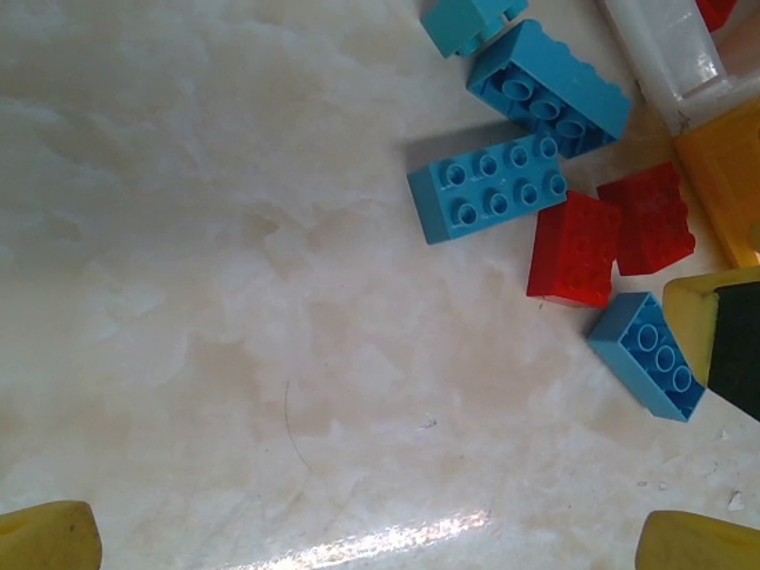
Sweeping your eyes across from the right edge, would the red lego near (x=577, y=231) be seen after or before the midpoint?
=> before
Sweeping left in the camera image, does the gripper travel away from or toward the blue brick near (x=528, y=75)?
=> away from
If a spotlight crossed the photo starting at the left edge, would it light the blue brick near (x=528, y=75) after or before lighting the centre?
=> after
